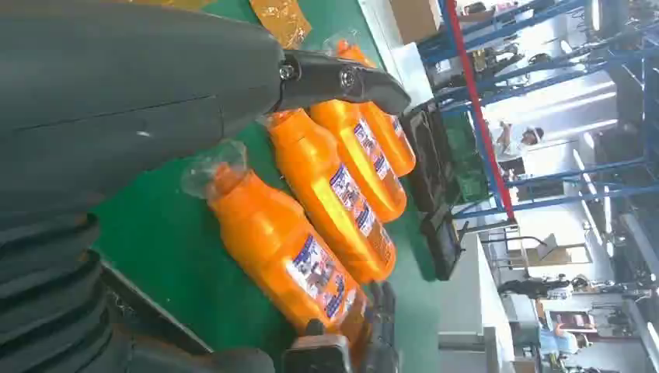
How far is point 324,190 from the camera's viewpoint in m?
0.39

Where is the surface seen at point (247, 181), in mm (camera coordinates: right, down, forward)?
(-70, -7, 289)

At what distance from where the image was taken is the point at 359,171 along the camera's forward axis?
50.1 centimetres

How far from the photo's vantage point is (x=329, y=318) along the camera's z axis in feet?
1.09

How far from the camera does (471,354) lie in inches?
53.17

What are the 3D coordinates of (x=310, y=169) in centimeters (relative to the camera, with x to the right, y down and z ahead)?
(-2.0, -2.3, 37.9)

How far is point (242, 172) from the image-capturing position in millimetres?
288

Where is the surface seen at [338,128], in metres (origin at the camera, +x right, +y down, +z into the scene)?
(0.014, -0.085, 0.469)

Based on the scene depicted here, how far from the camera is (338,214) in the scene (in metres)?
0.40

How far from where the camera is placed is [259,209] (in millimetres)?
290

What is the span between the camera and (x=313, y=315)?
324 millimetres

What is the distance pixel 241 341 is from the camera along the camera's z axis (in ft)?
1.02
